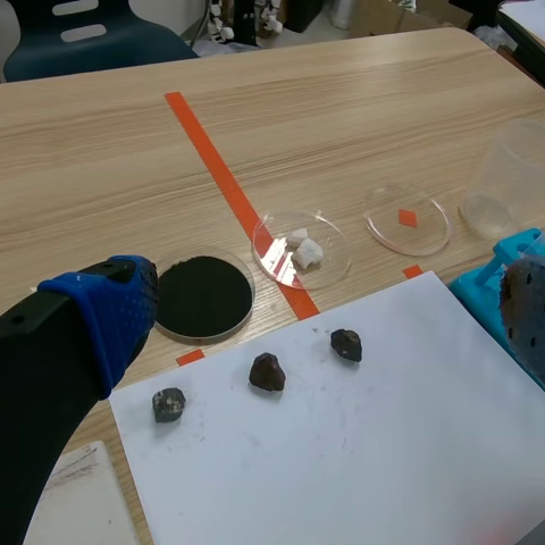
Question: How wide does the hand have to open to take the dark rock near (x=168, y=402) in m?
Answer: The true width of the dark rock near (x=168, y=402) is 0.021 meters.

